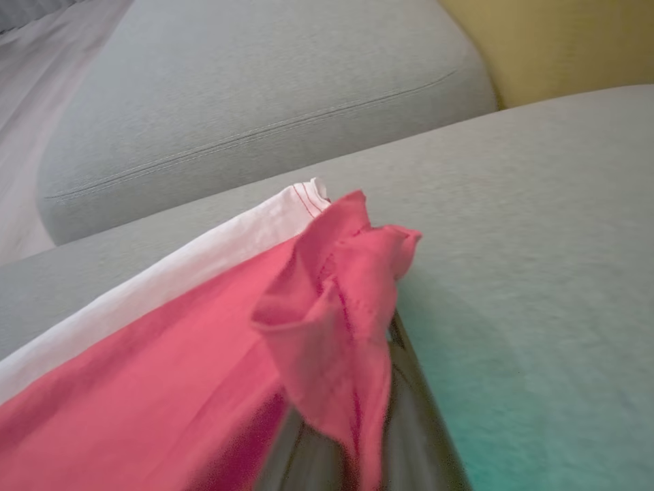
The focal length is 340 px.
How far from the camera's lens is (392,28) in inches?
15.64

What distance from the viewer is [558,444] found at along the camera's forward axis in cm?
10.1

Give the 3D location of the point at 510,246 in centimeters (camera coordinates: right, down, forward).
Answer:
(8.9, 0.0, 15.5)

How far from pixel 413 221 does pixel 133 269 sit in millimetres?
168

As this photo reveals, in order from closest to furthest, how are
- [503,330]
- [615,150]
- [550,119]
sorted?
[503,330] → [615,150] → [550,119]

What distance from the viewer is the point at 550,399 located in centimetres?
11.0

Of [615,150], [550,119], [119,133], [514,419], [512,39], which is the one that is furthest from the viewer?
[119,133]

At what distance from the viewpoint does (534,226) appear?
6.30 inches

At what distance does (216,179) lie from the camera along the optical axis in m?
0.382

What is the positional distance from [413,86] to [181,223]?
0.272 metres

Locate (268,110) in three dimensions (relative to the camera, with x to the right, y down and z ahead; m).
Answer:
(-0.059, -0.138, 0.366)

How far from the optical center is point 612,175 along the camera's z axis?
170mm

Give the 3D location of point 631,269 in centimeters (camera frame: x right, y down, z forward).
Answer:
(13.4, 1.0, 13.3)

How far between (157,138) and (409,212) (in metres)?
0.312

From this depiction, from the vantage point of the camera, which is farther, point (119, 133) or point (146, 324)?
point (119, 133)

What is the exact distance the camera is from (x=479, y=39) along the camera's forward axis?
39.6 cm

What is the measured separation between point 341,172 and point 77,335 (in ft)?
0.549

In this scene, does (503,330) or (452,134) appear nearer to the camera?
(503,330)

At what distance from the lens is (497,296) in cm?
14.0

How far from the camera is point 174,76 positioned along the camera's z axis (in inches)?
16.48

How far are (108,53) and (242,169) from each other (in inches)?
13.29

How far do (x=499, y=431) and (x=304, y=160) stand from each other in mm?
316

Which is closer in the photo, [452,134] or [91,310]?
[91,310]
